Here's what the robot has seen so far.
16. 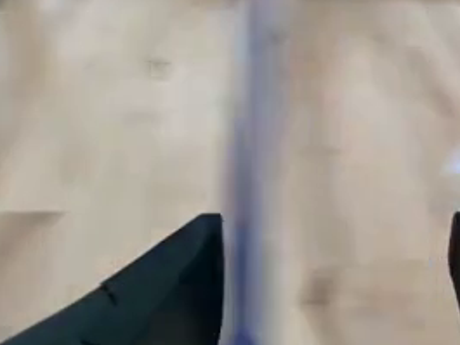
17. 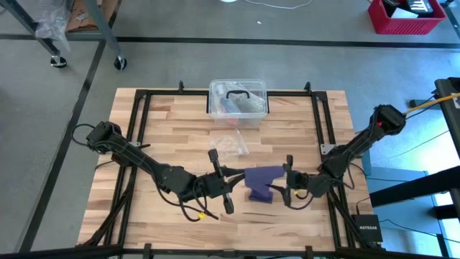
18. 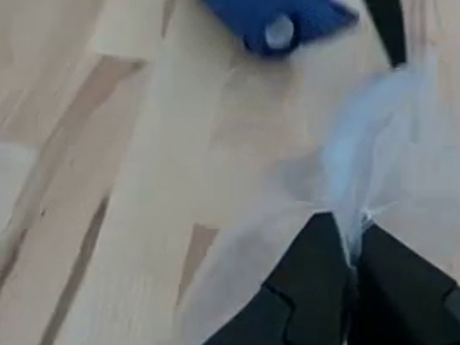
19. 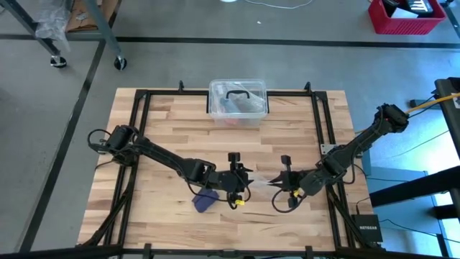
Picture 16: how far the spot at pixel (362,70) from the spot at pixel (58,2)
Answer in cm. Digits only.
30

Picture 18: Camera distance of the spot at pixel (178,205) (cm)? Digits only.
29

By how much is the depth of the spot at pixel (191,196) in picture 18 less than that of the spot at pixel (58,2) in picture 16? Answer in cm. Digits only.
27

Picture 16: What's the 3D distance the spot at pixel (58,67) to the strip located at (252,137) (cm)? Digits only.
18

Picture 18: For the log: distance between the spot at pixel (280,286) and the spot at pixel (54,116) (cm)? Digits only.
27

